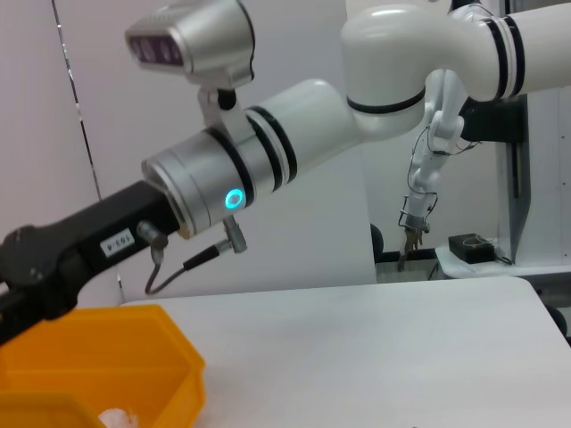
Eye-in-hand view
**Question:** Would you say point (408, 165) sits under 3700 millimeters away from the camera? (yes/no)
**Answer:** Yes.

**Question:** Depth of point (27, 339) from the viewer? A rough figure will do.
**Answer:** About 537 millimeters.

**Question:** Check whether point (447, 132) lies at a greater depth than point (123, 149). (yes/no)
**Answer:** Yes.

